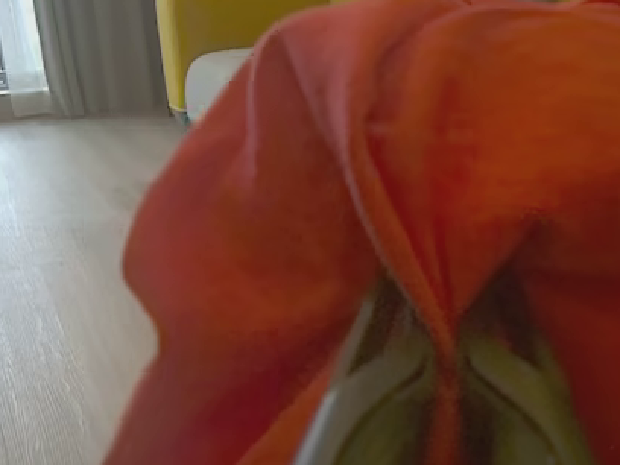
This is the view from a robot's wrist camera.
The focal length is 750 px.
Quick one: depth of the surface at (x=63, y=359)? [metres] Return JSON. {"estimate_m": 1.373}
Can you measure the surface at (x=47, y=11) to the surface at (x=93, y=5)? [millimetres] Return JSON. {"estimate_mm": 177}
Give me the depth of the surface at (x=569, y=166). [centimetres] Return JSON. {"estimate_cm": 8.6}
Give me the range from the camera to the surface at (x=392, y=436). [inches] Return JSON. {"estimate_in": 3.0}
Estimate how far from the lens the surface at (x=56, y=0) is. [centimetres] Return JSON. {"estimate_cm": 327.6}
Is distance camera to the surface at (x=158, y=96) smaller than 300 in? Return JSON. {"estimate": true}
